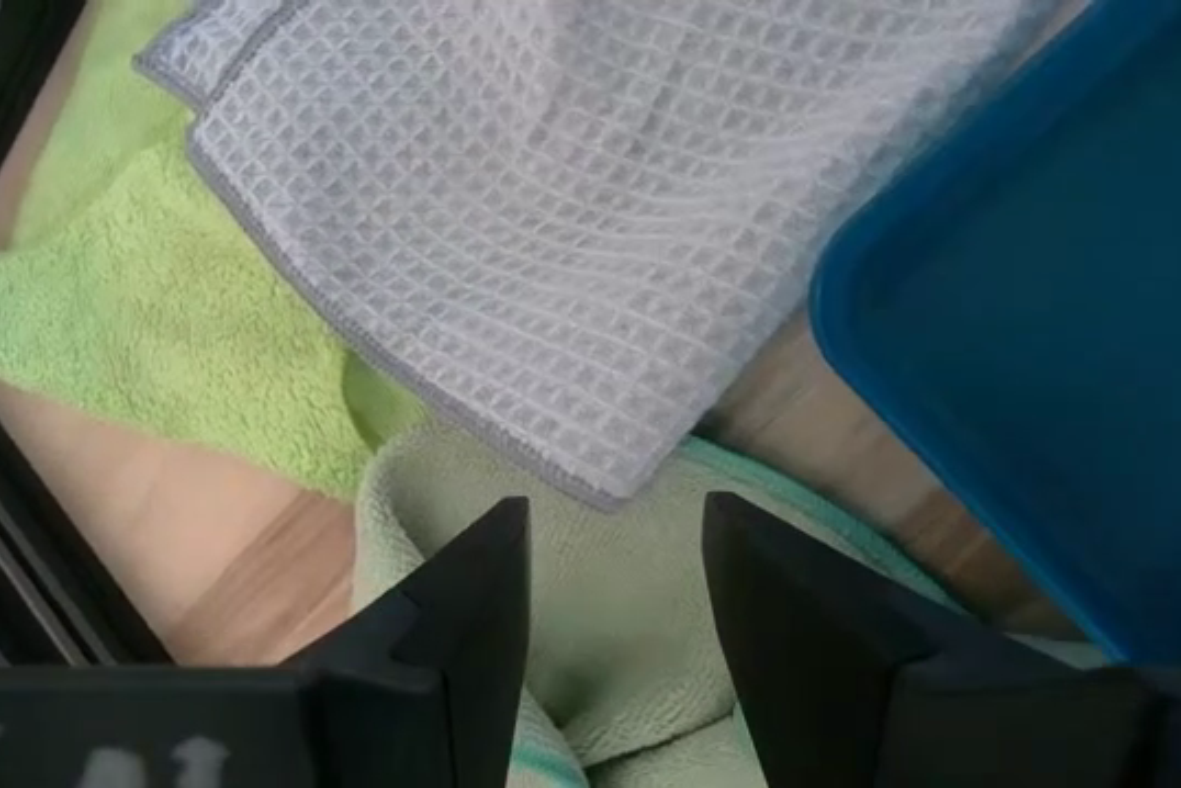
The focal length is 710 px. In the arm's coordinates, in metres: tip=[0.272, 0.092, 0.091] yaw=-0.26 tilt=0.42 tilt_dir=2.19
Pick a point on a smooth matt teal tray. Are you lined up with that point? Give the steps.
Smooth matt teal tray: at (1067, 330)
Where the gripper would land: (690, 449)
Offset right in the image ~ 0.089 m
Offset up in the image ~ 0.031 m
Image right, in the arm's axes = (cos(yaw), sin(yaw)) = (cos(-0.26), sin(-0.26)) = (0.966, -0.257)
Image up, in the arm's axes = (-sin(yaw), cos(yaw)) = (0.257, 0.966)
Move = offset right * image right + offset up * image up = 0.089 * (0.966, -0.257) + 0.031 * (0.257, 0.966) = (0.094, 0.007) m
New position = tip + move = (0.272, 0.092) + (0.094, 0.007) = (0.366, 0.099) m
Distance to move = sqrt(0.094**2 + 0.007**2) = 0.094 m
Lined up (within 0.02 m)? 0.094 >= 0.02, so no
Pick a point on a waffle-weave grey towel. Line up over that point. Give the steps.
Waffle-weave grey towel: at (585, 220)
Where the gripper would land: (690, 449)
Offset right in the image ~ -0.030 m
Offset up in the image ~ 0.061 m
Image right, in the arm's axes = (cos(yaw), sin(yaw)) = (cos(-0.26), sin(-0.26)) = (0.966, -0.257)
Image up, in the arm's axes = (-sin(yaw), cos(yaw)) = (0.257, 0.966)
Move = offset right * image right + offset up * image up = -0.030 * (0.966, -0.257) + 0.061 * (0.257, 0.966) = (-0.013, 0.067) m
New position = tip + move = (0.272, 0.092) + (-0.013, 0.067) = (0.259, 0.159) m
Distance to move = sqrt((-0.013)**2 + 0.067**2) = 0.068 m
Lined up before the move (within 0.02 m)? 0.068 >= 0.02, so no
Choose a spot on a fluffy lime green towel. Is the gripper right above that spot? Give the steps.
Fluffy lime green towel: at (167, 330)
Where the gripper would land: (690, 449)
Offset right in the image ~ -0.189 m
Offset up in the image ~ 0.034 m
Image right, in the arm's axes = (cos(yaw), sin(yaw)) = (cos(-0.26), sin(-0.26)) = (0.966, -0.257)
Image up, in the arm's axes = (-sin(yaw), cos(yaw)) = (0.257, 0.966)
Move = offset right * image right + offset up * image up = -0.189 * (0.966, -0.257) + 0.034 * (0.257, 0.966) = (-0.174, 0.081) m
New position = tip + move = (0.272, 0.092) + (-0.174, 0.081) = (0.098, 0.173) m
Distance to move = sqrt((-0.174)**2 + 0.081**2) = 0.192 m
Lined up (within 0.02 m)? 0.192 >= 0.02, so no
